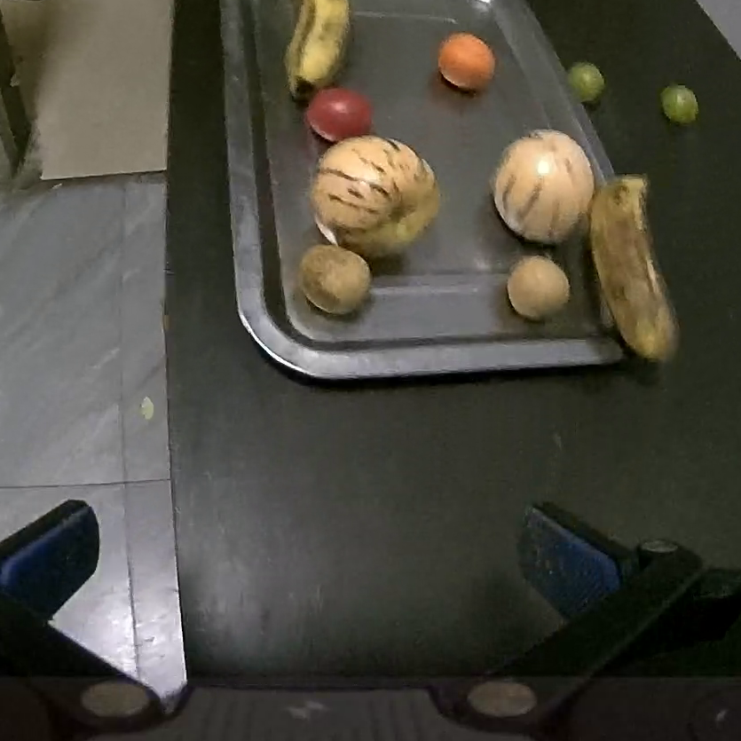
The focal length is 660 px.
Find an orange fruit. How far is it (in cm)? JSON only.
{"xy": [466, 62], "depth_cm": 34.6}
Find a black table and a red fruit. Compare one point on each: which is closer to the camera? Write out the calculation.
Black table: pixel (390, 488), depth ≈ 25.6 cm
Red fruit: pixel (339, 112), depth ≈ 31.3 cm
Comparison: 25.6 < 31.3
Answer: black table
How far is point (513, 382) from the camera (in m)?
0.284
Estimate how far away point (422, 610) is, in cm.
23.6
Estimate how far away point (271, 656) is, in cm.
22.2
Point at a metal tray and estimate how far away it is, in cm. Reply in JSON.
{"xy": [265, 230], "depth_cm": 29.0}
